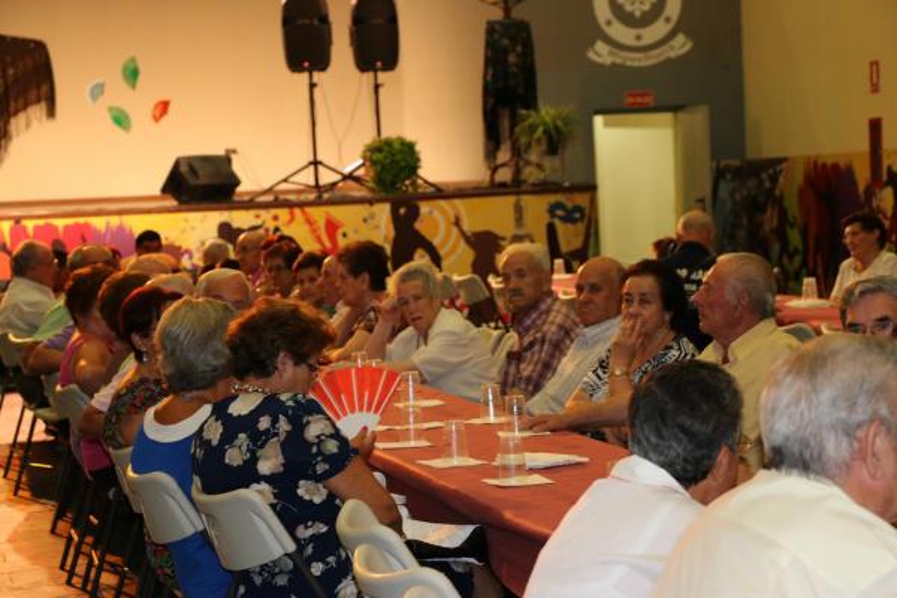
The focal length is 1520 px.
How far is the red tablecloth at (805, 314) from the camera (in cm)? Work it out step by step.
Edge pixels: (776, 310), (839, 317)
Physical span ~ 35.1 cm
Apparent span = sqrt((839 - 776)**2 + (317 - 310)**2) = 63 px
Distance = focal length * physical span / apparent span = 1520 * 35.1 / 63 = 846.9 cm
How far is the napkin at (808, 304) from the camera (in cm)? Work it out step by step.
Edge pixels: (784, 304), (833, 304)
Physical span ~ 28.6 cm
Apparent span = 833 - 784 = 49 px
Distance = focal length * physical span / apparent span = 1520 * 28.6 / 49 = 887.2 cm
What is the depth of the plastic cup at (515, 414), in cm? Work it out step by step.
Edge pixels: (515, 393), (515, 433)
Physical span ~ 11.6 cm
Apparent span = 433 - 393 = 40 px
Distance = focal length * physical span / apparent span = 1520 * 11.6 / 40 = 440.8 cm
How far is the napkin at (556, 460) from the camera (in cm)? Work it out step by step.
Edge pixels: (525, 460), (589, 460)
Physical span ~ 18.3 cm
Apparent span = 589 - 525 = 64 px
Distance = focal length * physical span / apparent span = 1520 * 18.3 / 64 = 434.6 cm
